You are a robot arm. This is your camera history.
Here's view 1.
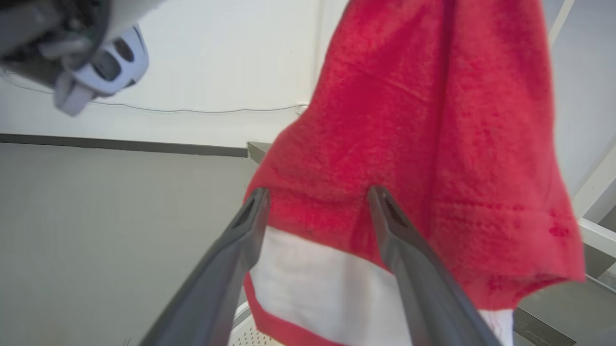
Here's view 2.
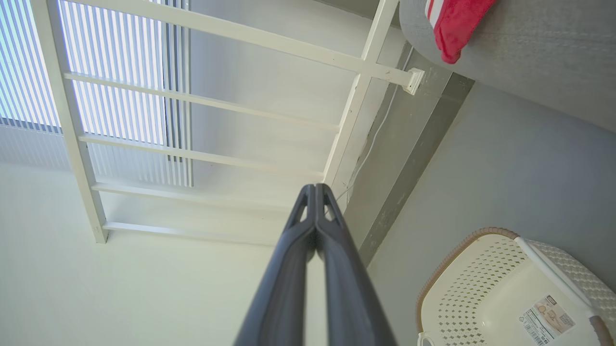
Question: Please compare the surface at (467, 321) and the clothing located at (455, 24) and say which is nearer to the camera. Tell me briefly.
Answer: Closer: the clothing located at (455, 24)

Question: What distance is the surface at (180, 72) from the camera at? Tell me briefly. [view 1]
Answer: Somewhere near 0.925 meters.

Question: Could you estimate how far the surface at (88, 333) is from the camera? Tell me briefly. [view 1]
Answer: Close to 0.481 meters.

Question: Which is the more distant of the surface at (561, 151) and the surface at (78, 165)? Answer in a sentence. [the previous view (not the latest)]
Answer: The farther one is the surface at (78, 165).

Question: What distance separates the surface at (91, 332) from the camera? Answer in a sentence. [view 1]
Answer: The surface at (91, 332) sits about 0.485 meters away.

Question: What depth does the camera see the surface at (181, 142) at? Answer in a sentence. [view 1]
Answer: I'd say 1.092 meters.

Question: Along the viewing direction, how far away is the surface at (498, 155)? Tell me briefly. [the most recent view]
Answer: Roughly 0.473 meters from the viewpoint.

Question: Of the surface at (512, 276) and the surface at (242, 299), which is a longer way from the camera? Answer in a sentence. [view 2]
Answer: The surface at (242, 299) is more distant.

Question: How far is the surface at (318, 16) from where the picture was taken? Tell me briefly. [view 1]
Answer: Depth: 0.826 meters.

